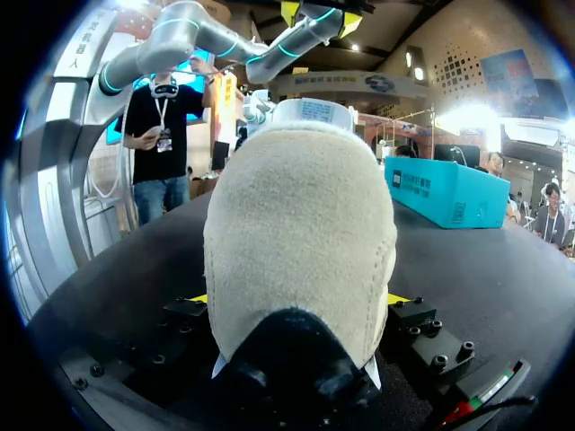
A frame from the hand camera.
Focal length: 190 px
closest to cam between the point at <391, 185> and the point at <443, 259>?
Answer: the point at <443, 259>
Is the point at <401, 189> nearer to the camera than the point at <170, 264>, or the other way round?
Answer: the point at <170, 264>
Camera-to-point at <409, 91> range?
Answer: 436.9 cm
